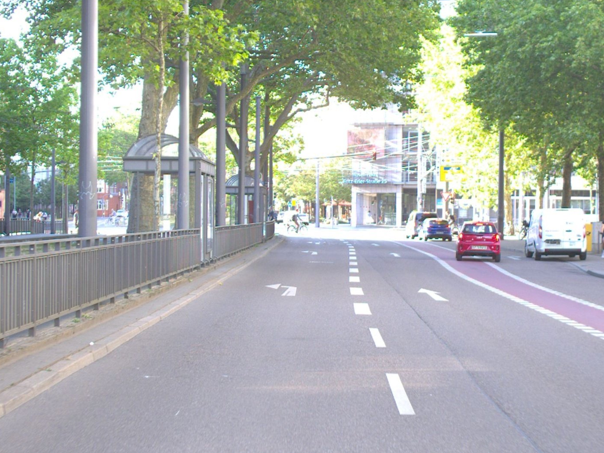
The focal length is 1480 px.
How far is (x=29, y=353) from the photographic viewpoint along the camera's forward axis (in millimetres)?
14164

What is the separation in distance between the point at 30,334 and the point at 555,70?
163 feet

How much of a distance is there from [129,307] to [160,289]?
4.34m

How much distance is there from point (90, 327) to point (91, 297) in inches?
20.7

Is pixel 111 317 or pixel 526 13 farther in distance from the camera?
pixel 526 13

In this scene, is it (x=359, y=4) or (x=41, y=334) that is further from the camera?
(x=359, y=4)

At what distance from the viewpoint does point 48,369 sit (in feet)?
44.8

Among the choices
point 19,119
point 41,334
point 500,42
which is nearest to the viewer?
point 41,334

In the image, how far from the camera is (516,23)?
62186mm

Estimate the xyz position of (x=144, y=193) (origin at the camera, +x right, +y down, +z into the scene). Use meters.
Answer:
(-4.33, -0.90, 40.51)

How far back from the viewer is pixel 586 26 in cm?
5909

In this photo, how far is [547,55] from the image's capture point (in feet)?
215

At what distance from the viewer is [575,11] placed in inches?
2292

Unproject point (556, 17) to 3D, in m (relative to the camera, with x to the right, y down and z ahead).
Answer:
(10.34, -8.43, 60.25)

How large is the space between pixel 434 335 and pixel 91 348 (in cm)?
578

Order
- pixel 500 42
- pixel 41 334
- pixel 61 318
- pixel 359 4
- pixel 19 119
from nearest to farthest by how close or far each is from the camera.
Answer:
pixel 41 334 → pixel 61 318 → pixel 359 4 → pixel 500 42 → pixel 19 119

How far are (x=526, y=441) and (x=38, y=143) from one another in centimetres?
6498

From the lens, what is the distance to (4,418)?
1066 cm

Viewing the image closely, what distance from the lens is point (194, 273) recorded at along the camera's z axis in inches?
1213

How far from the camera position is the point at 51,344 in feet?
49.5

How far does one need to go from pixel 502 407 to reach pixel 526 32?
1978 inches

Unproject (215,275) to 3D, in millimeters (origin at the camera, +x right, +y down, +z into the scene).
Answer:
(-1973, 1098, 33730)

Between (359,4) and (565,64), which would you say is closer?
(359,4)
